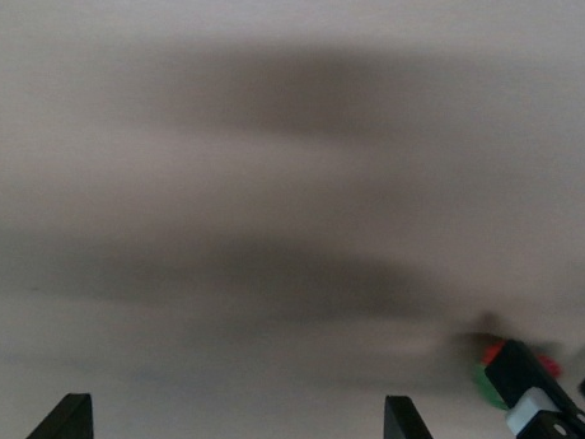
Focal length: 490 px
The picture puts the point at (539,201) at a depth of 0.223 m.
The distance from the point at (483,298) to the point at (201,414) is 0.160 m.
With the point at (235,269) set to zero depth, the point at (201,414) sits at 0.036 m.
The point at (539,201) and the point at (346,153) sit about 0.090 m from each other.
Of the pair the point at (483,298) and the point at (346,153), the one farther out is the point at (483,298).
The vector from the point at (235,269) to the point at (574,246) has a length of 0.158 m.
